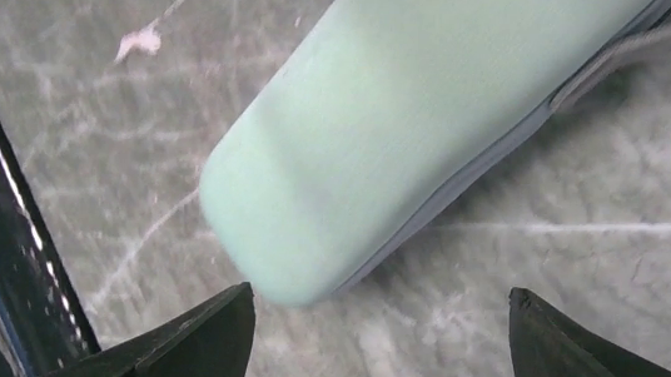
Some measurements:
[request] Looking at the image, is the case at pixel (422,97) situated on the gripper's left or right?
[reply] Easy: right.
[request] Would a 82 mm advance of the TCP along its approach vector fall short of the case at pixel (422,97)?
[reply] no
